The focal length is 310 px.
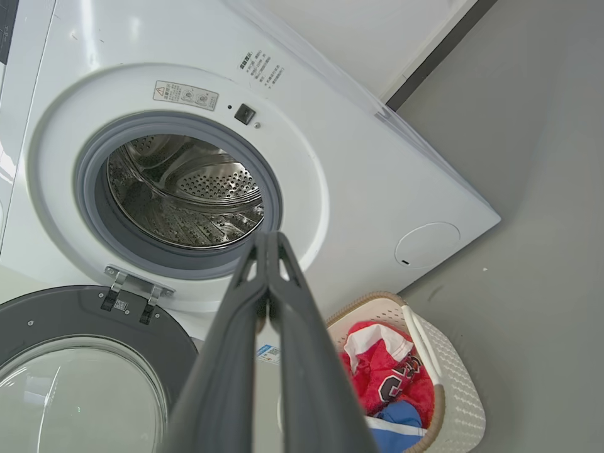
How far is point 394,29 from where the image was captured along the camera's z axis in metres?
0.907

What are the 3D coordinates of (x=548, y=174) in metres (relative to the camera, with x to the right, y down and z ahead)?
(0.424, -0.090, 0.576)

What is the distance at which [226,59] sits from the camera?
1.171 feet

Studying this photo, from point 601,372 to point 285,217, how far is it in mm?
463

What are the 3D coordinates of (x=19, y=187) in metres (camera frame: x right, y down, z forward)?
(-0.448, -0.063, 0.431)

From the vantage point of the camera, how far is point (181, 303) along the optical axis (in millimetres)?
651

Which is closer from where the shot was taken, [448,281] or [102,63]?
[102,63]

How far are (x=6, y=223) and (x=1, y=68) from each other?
0.269 meters

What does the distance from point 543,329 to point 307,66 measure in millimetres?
495

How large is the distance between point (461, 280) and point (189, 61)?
22.94 inches

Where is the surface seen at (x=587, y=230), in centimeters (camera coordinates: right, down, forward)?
(41.8, 0.6, 49.3)

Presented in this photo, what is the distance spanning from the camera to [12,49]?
324 mm

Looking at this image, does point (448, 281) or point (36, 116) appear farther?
point (448, 281)

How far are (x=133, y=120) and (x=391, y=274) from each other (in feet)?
1.719

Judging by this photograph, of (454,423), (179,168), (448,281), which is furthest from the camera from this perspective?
(179,168)

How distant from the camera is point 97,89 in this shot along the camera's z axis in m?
0.373

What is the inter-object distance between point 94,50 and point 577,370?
2.386 ft

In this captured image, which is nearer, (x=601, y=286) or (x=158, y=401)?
(x=601, y=286)

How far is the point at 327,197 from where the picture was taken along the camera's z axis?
1.635ft

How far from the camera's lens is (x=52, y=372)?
433 millimetres

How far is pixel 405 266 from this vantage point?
0.618 m

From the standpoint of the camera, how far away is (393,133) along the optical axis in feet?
1.455

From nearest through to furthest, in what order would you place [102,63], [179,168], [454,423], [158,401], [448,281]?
[102,63] < [454,423] < [158,401] < [448,281] < [179,168]
